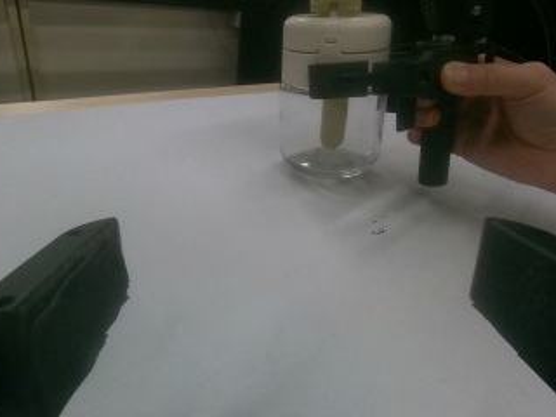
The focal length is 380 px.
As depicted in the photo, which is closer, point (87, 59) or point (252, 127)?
point (252, 127)

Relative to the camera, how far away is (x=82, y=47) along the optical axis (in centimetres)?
133.6

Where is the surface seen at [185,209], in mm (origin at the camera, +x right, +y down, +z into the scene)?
(-65, 1, 258)

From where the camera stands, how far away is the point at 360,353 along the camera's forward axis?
0.18 metres

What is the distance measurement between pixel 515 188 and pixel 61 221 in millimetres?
401

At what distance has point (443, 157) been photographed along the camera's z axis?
302 mm

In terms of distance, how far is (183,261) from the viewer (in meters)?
0.21

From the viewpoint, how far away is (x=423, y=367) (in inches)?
6.98

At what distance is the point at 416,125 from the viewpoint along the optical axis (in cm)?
28.4

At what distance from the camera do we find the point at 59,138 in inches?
12.69

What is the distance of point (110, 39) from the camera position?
1387 mm

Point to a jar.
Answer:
[336,44]

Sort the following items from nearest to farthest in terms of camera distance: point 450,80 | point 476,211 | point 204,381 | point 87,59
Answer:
point 204,381, point 450,80, point 476,211, point 87,59

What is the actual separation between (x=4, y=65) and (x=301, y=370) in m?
1.48

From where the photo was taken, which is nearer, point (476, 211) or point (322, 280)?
point (322, 280)

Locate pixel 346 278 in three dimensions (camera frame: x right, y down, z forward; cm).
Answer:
(4.0, 4.1, 22.3)

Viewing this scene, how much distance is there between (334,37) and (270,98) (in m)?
0.28

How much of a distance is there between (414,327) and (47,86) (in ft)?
5.00
